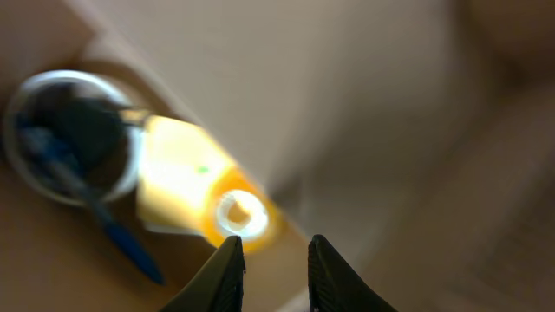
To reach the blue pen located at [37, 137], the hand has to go left.
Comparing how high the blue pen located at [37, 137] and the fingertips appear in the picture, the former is higher.
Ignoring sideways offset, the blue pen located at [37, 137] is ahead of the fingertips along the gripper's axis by 10.2 centimeters.
